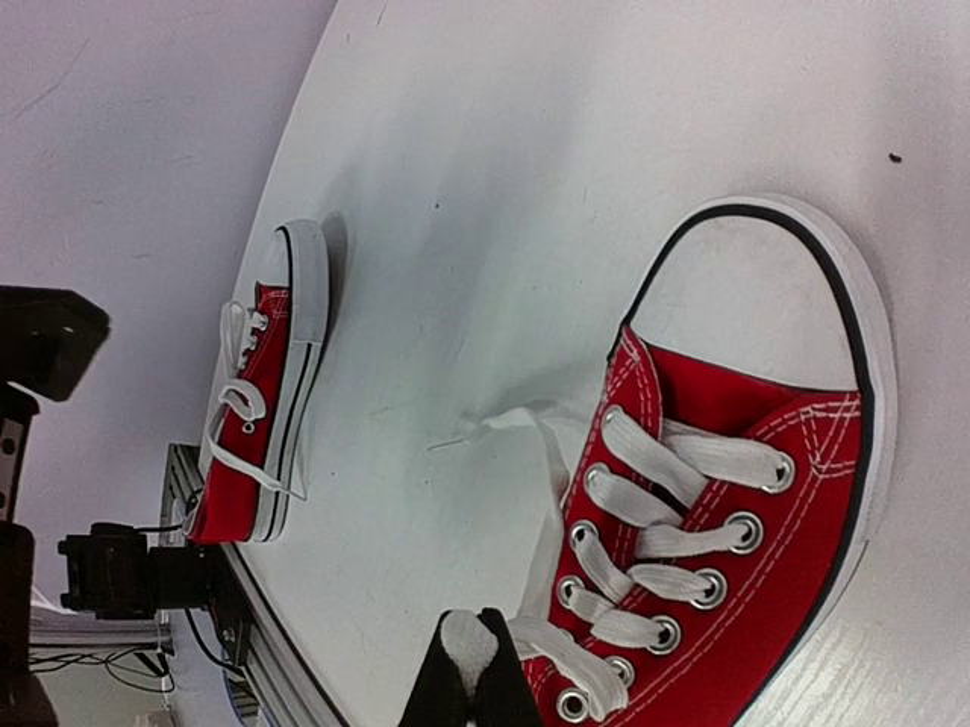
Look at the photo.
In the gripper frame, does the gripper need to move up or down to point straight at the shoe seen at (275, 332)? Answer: It's down.
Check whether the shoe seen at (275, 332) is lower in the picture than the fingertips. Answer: No.
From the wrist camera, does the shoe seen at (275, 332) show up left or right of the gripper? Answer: Left, judging by the image.
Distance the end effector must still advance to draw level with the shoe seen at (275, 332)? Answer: The shoe seen at (275, 332): 9.5 inches.
